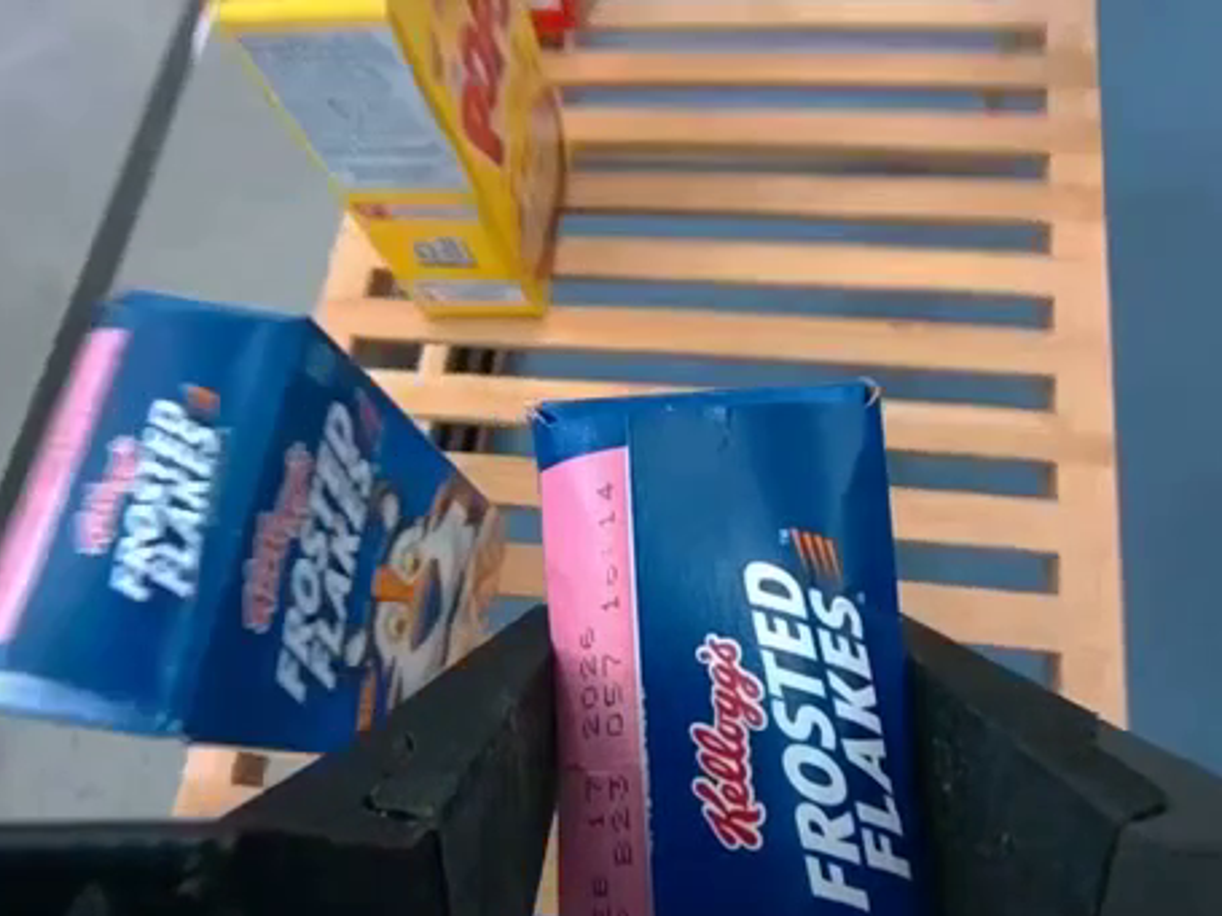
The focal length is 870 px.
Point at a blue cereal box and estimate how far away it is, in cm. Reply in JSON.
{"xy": [243, 576], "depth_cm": 14.0}
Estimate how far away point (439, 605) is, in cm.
21.3
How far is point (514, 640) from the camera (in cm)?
9.4
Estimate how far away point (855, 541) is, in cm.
8.5
